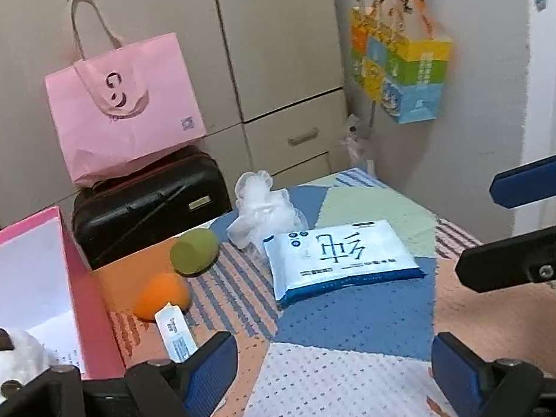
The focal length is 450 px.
Q: Measure the width of the green ball from the image. (Unit: inches) Tell me briefly.
A: About 2.0 inches.
Q: Identify the one closer to the camera: the white plush cat or the pink box. Tell me briefly.
A: Should be the white plush cat.
Q: Compute the depth of the green ball in camera coordinates. (Unit: inches) Tell me briefly.
A: Its depth is about 15.7 inches.
